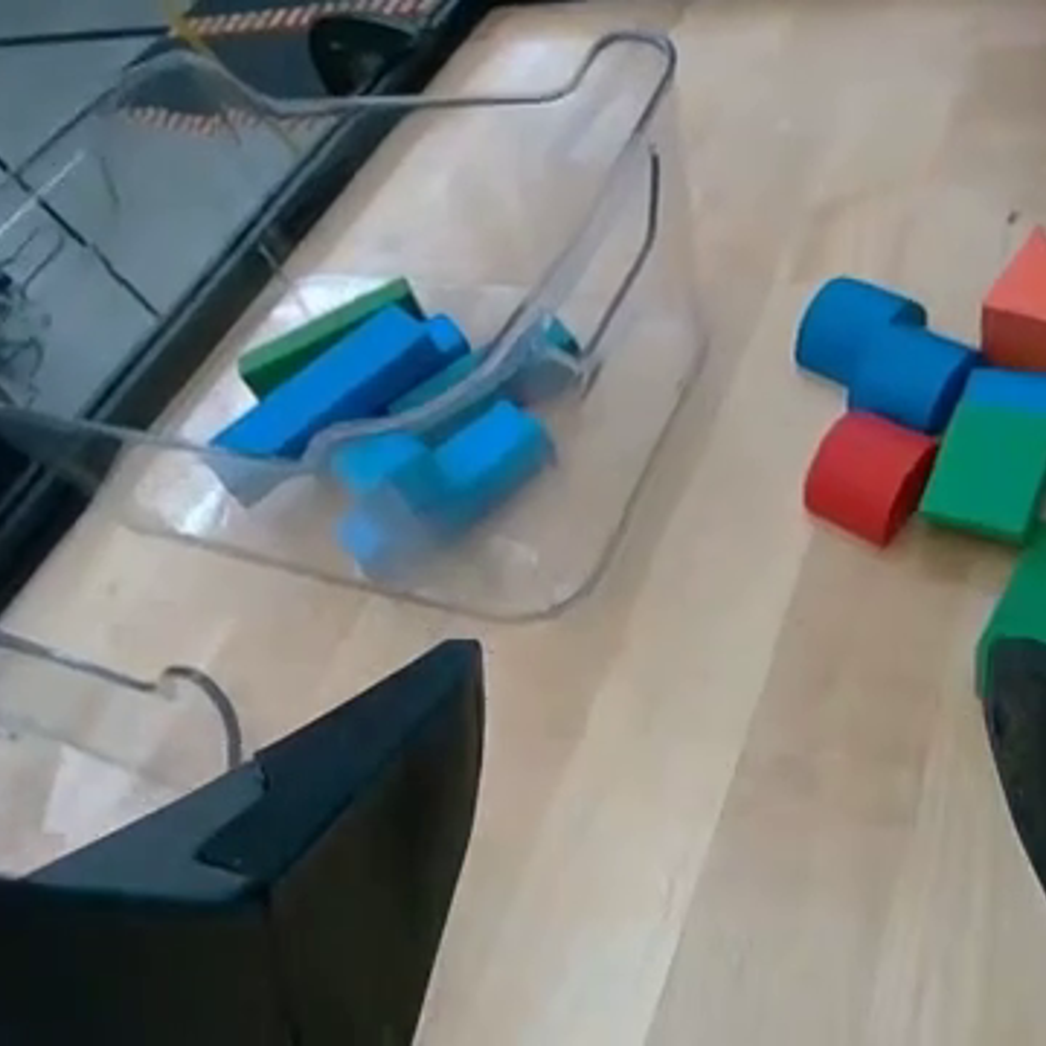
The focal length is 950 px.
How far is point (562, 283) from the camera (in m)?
0.240
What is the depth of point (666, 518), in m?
0.306
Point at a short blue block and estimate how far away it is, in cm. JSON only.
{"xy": [913, 367], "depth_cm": 29.1}
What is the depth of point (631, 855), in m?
0.242
